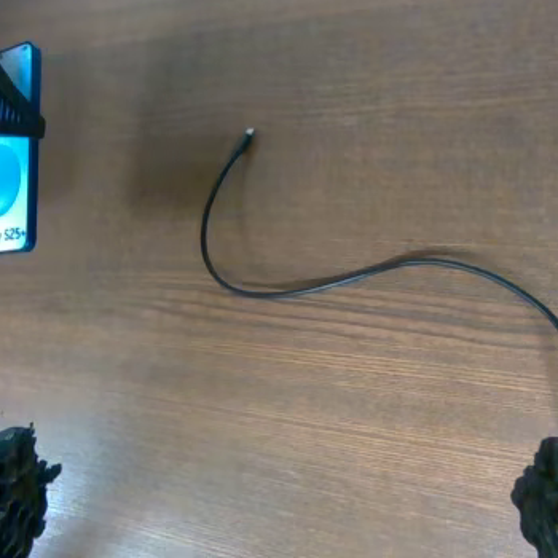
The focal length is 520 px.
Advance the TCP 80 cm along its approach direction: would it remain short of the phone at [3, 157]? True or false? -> false
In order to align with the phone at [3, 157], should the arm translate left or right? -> left
